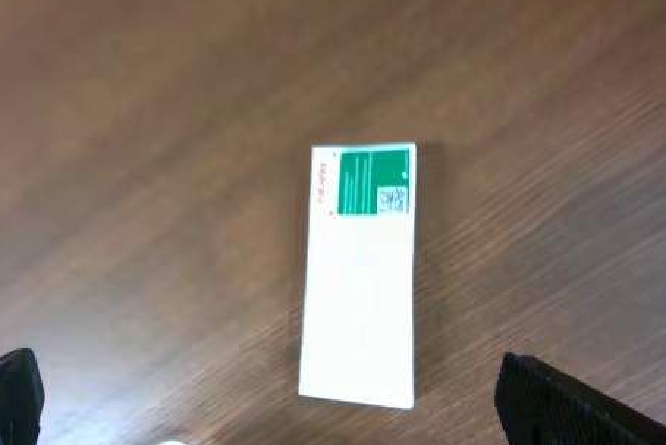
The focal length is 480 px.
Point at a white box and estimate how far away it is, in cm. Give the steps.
Position in the image: (355, 363)
Edges: (356, 401), (359, 147)
Size in the image = sqrt((359 - 356)**2 + (401 - 147)**2) = 254 px
Real size ~ 11.9 cm
Distance = focal length * real size / size in the image = 480 * 11.9 / 254 = 22.5 cm
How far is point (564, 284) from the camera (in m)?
0.22
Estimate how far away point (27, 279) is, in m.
0.31
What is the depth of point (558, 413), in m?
0.08
